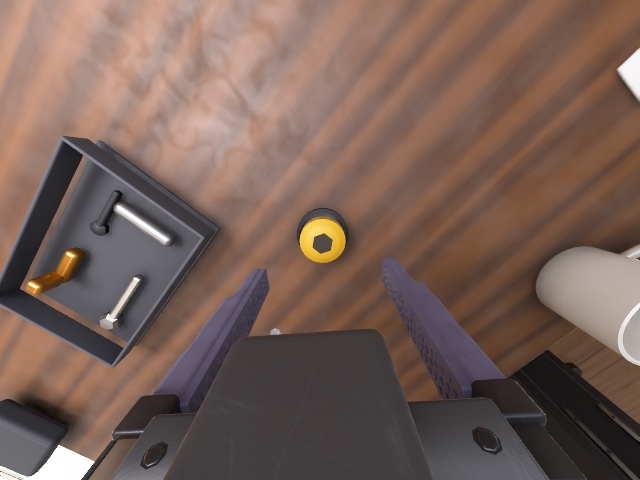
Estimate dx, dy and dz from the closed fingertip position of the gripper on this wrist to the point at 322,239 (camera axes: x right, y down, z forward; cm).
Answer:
(-0.1, -2.5, 6.8)

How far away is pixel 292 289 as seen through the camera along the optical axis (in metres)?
0.298

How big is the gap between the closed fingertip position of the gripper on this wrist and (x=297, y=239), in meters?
0.109

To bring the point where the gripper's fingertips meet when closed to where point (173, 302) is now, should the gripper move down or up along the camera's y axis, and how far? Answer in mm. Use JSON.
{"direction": "down", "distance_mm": 57}

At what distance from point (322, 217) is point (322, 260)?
1.78 inches

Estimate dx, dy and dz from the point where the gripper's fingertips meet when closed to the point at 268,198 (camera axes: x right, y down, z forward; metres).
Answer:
(-0.061, -0.071, 0.096)

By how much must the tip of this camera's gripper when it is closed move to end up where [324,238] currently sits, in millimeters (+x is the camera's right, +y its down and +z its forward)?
(2, -26, 68)

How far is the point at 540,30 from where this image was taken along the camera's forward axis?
8.40 inches

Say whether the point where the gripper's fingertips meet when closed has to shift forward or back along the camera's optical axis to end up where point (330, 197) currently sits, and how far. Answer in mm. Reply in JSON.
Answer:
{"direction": "forward", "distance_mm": 95}

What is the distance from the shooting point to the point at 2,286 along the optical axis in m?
0.260

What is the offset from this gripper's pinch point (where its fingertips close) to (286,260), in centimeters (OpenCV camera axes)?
(-4.4, 0.1, 11.9)

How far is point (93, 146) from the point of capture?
22.7 cm

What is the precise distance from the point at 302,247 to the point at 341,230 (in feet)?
0.146

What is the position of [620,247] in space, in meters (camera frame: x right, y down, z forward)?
(0.353, 0.009, 0.274)

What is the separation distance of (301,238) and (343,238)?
1.71 inches

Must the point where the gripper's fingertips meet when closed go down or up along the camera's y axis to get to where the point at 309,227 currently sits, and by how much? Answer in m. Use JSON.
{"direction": "up", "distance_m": 0.037}

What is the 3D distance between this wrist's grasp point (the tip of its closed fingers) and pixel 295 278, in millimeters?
133

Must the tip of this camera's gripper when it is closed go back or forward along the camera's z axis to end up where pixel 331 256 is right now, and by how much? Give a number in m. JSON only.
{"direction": "forward", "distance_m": 0.077}

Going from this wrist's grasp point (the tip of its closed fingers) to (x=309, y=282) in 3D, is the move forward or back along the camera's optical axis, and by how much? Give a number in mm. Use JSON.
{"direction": "forward", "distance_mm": 127}

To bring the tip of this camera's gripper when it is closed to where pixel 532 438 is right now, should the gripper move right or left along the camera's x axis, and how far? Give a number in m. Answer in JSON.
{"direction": "right", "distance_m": 0.046}
